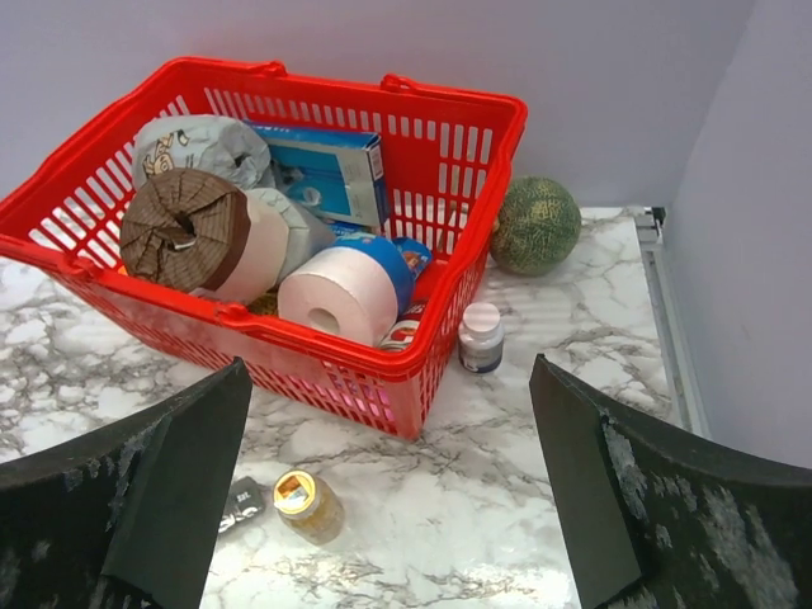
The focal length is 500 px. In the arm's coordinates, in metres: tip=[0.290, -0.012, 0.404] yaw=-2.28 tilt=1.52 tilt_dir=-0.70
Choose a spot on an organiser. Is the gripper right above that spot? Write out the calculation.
Organiser: at (449, 140)
Where the gripper would land: (448, 580)
Error right in the picture: about 0.032 m
Error up in the picture: about 0.393 m
Picture right, in the arm's axes = (cos(yaw), sin(yaw)) = (cos(-2.28), sin(-2.28)) = (-0.651, -0.759)
Picture up, in the arm's axes = (-sin(yaw), cos(yaw)) = (0.759, -0.651)
Move = error right * picture right + error up * picture up = 0.032 * (-0.651, -0.759) + 0.393 * (0.759, -0.651) = (0.277, -0.280) m
Target = tip + move = (0.290, -0.012) + (0.277, -0.280) = (0.567, -0.292) m
Distance to move = sqrt(0.277^2 + (-0.280)^2) = 0.394 m
Lined up (within 0.02 m)? 0.394 >= 0.02, so no
